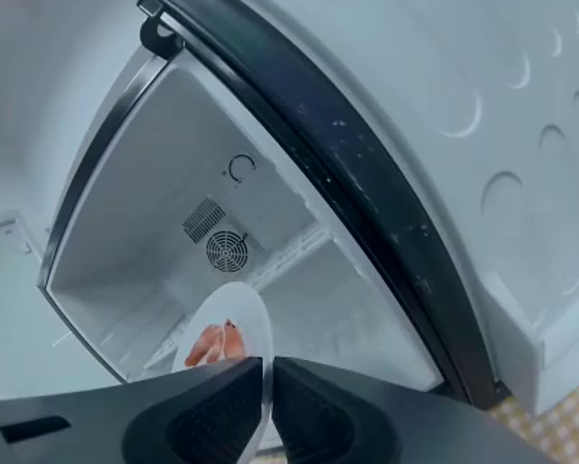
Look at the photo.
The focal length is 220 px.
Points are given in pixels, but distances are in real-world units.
The segment joining pixel [277, 172] and pixel [94, 178] has a length of 26.2 cm.
Pixel [361, 205] lies at a distance from pixel [236, 214] of about 30.2 cm.
Pixel [109, 255] sits 29.3 cm from the camera.
